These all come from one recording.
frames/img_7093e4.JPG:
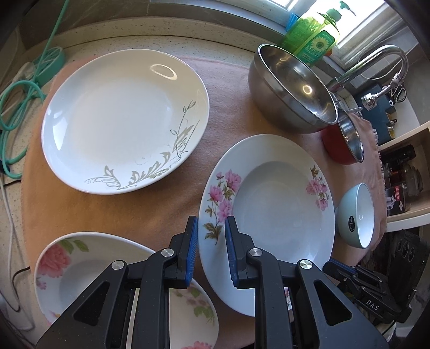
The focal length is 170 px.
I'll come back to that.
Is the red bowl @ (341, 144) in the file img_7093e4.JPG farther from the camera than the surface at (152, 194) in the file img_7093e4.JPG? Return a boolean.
True
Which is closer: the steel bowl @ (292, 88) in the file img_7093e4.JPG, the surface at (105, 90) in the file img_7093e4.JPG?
Pretty sure it's the surface at (105, 90) in the file img_7093e4.JPG.
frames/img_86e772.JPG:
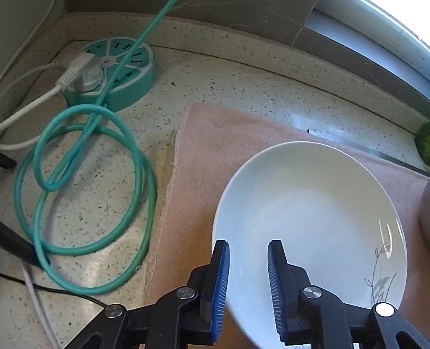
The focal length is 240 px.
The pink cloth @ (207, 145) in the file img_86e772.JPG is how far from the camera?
Somewhere near 195 millimeters.
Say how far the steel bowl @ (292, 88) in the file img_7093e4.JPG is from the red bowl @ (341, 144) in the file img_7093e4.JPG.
It comes to 120 millimeters.
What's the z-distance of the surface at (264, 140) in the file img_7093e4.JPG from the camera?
About 172 millimeters from the camera.
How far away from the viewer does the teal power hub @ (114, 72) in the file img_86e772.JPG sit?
Estimated at 207 millimeters.
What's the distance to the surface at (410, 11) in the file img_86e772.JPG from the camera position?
Its depth is about 269 millimeters.
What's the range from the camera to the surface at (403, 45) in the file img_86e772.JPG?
Its depth is about 314 millimeters.
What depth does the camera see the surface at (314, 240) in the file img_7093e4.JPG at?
Its depth is about 179 millimeters.
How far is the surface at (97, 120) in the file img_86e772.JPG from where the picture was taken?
I'd say 211 millimeters.
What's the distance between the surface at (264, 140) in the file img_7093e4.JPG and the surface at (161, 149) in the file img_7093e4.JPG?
Around 108 millimeters.
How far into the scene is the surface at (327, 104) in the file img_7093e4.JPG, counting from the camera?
It's about 191 millimeters away.
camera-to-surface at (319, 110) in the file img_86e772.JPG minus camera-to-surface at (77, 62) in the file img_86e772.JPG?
130 millimeters farther.
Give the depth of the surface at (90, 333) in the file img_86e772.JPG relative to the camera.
It's 57 millimeters away.
